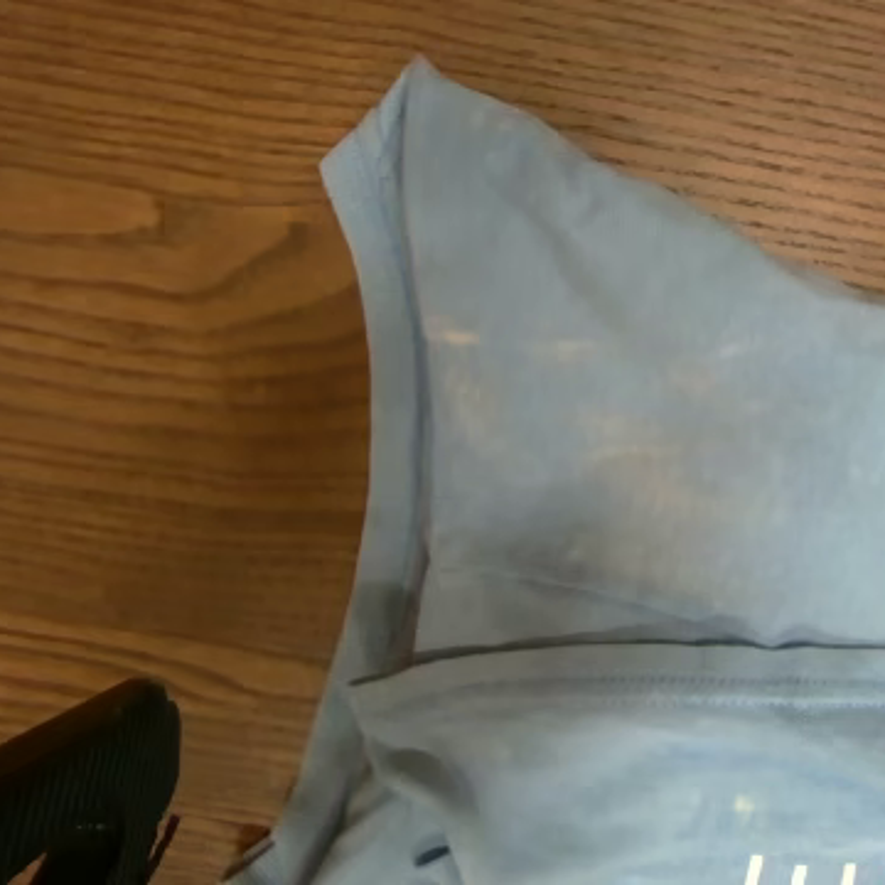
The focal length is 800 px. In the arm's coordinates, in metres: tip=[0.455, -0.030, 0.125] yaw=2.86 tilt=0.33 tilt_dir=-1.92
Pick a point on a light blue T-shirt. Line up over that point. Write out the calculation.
Light blue T-shirt: at (768, 515)
Going straight down, the gripper lands at: (548, 507)
Gap right in the picture ≈ 0.059 m
Gap up in the picture ≈ -0.001 m
Picture right, in the arm's axes = (cos(yaw), sin(yaw)) = (cos(2.86), sin(2.86)) = (-0.961, 0.278)
Picture up, in the arm's axes = (-sin(yaw), cos(yaw)) = (-0.278, -0.961)
Move = gap right * picture right + gap up * picture up = 0.059 * (-0.961, 0.278) + (-0.001) * (-0.278, -0.961) = (-0.056, 0.017) m
New position = tip + move = (0.455, -0.030) + (-0.056, 0.017) = (0.399, -0.013) m
Length of the move = sqrt((-0.056)^2 + 0.017^2) = 0.059 m
Lined up before the move (within 0.02 m)? 0.059 >= 0.02, so no
